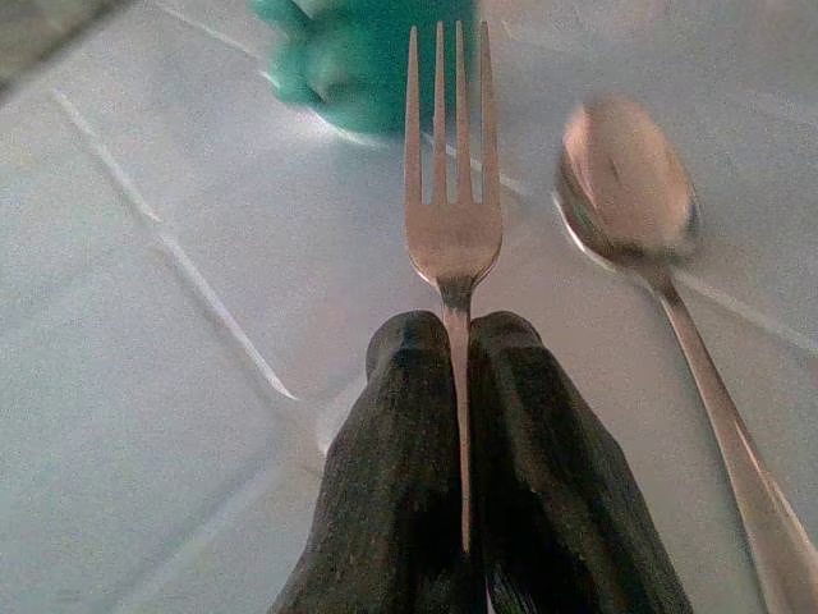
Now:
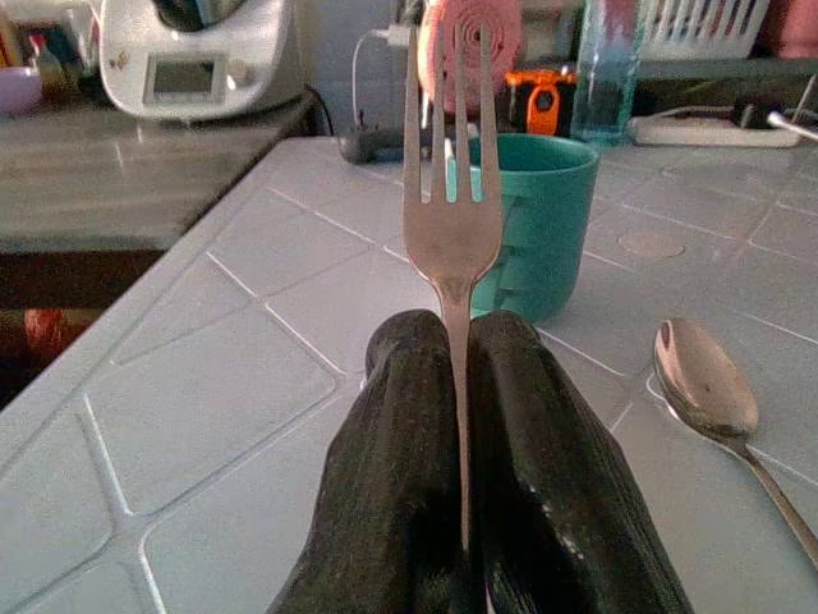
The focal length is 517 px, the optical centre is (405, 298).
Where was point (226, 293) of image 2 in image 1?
[23, 129]
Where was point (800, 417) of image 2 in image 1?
[769, 223]
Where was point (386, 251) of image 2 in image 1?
[247, 52]
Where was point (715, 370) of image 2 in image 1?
[644, 162]
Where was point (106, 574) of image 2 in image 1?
out of view
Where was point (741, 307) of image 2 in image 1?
[721, 72]
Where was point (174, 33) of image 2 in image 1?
out of view
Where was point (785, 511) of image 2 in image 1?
[706, 370]
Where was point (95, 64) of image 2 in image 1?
out of view
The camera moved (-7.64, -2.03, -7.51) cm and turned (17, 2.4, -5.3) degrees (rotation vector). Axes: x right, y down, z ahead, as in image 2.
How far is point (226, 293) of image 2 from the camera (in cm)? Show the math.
Match in image 1: (23, 129)
Lens distortion: small
With the camera's turn undone = (23, 129) rotated by (-17, -2.4, 5.3) degrees = (23, 251)
Parallax in x = 23 - 226 = -203 px
Pixels from centre = 23 - 405 = -382 px
Depth = (focal length * move right - pixels from centre * move ahead) / parallax = (517 * (-7.64) - (-382) * (-7.51)) / (-203) = (-3949.88 - 2868.82) / (-203) = -6818.7 / (-203) = 33.6 cm
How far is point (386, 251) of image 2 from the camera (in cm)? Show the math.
Match in image 1: (247, 52)
Lens distortion: small
With the camera's turn undone = (247, 52) rotated by (-17, -2.4, 5.3) degrees = (253, 206)
Parallax in x = 253 - 386 = -133 px
Pixels from centre = 253 - 405 = -152 px
Depth = (focal length * move right - pixels from centre * move ahead) / parallax = (517 * (-7.64) - (-152) * (-7.51)) / (-133) = (-3949.88 - 1141.52) / (-133) = -5091.4 / (-133) = 38.3 cm
